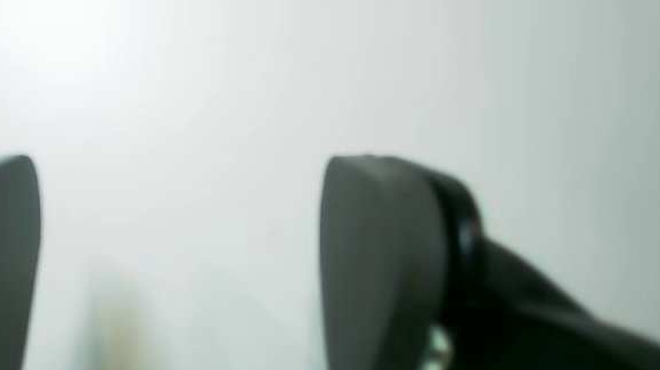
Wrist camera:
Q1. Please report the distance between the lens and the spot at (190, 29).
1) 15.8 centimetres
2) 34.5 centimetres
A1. 1) 15.8 centimetres

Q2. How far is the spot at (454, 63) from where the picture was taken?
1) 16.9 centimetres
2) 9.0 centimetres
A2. 1) 16.9 centimetres

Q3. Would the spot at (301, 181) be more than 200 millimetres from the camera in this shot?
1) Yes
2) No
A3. 2) No

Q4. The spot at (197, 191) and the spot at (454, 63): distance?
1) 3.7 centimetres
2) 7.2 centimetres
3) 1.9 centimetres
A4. 2) 7.2 centimetres

